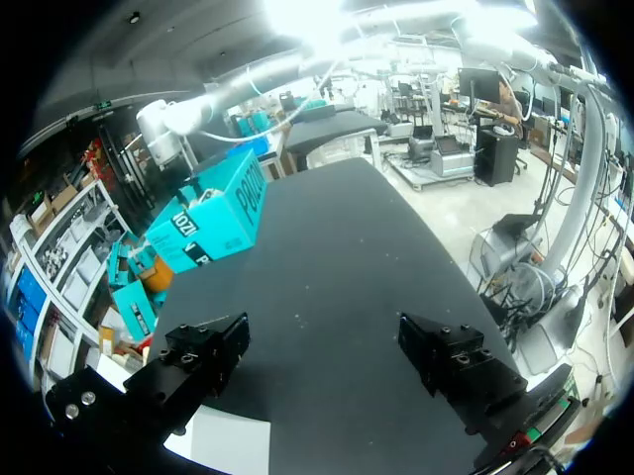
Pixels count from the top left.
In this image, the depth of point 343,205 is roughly 0.53 meters.
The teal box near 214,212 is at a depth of 0.41 meters.
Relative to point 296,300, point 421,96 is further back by 2.02 meters.
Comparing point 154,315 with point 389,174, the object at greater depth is point 389,174.
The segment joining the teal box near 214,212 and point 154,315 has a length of 1.40 meters.
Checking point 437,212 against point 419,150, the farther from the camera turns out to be point 419,150.
